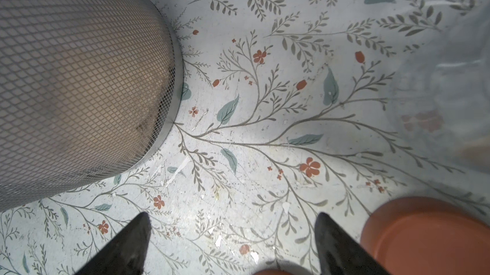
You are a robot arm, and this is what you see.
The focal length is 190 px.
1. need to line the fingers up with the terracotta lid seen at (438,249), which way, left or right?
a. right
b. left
a. right
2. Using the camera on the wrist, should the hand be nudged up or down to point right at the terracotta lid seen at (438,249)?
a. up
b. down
b. down
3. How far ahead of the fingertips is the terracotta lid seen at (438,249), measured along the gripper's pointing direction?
13 mm.
